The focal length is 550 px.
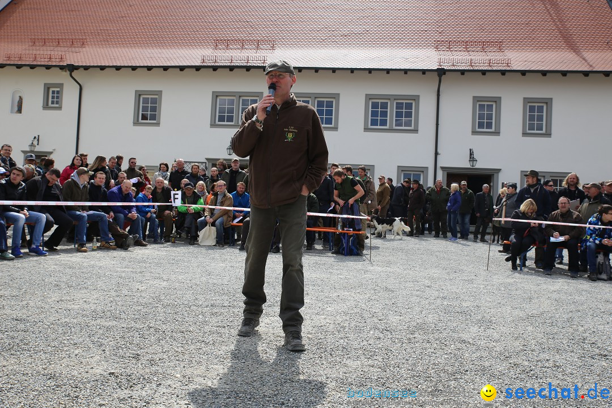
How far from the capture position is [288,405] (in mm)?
2947

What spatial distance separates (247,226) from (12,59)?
17886mm

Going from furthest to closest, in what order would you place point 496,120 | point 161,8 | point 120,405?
1. point 161,8
2. point 496,120
3. point 120,405

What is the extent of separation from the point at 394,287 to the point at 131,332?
3.83 m

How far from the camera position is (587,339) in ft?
15.7

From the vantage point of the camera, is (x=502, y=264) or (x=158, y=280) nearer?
(x=158, y=280)

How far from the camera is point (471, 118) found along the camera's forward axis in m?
21.6

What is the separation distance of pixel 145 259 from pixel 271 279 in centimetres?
292

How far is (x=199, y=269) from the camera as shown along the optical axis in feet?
26.9

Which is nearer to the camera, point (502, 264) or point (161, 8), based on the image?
point (502, 264)

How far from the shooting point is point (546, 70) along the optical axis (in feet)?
68.2

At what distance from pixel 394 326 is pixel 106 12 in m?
27.3

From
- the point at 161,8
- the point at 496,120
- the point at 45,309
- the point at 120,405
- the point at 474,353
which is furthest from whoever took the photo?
the point at 161,8

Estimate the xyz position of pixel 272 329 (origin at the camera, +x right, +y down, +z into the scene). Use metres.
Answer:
(-0.28, 1.03, 4.53)

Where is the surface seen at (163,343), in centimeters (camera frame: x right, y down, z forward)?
(-103, 101, 398)

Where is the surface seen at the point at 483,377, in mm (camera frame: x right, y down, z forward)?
(1133, 1108, 3535)

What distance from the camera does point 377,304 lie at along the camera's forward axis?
587cm

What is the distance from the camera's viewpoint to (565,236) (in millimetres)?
10086

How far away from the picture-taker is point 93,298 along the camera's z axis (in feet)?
18.3

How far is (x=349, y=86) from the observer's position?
73.1 ft

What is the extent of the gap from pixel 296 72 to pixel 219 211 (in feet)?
35.5

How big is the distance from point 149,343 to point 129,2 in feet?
91.3

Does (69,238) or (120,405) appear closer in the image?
(120,405)
